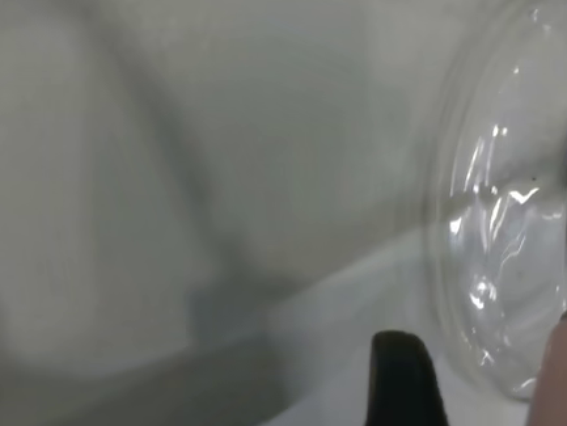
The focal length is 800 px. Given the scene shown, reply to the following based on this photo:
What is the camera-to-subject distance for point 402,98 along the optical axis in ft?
0.470

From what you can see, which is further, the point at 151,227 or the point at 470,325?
the point at 470,325

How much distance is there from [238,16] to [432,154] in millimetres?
53

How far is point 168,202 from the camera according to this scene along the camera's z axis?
109 mm

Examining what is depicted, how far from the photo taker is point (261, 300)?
0.409 feet

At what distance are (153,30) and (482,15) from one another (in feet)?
0.255

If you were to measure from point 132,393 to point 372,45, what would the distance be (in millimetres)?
69

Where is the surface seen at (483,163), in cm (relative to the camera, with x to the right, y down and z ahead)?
(4.1, -1.0, 16.4)

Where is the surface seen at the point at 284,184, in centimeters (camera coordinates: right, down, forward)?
(0.0, -0.5, 12.5)

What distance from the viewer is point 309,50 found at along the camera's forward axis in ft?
0.412

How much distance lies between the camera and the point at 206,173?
0.114 metres

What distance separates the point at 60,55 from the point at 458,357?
4.23 inches

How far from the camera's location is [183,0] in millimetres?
107

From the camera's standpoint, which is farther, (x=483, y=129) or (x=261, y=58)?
(x=483, y=129)

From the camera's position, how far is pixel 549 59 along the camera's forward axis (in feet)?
0.578

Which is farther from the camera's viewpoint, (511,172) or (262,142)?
(511,172)

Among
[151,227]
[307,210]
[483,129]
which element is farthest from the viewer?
[483,129]

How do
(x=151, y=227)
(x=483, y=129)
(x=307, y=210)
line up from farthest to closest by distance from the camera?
(x=483, y=129)
(x=307, y=210)
(x=151, y=227)

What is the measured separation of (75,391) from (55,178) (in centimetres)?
2.7

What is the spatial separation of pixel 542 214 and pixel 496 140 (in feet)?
0.088

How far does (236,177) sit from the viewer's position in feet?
0.387

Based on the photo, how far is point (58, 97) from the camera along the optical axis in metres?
0.096

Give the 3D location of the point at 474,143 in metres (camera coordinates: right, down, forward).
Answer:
(0.038, -0.014, 0.161)
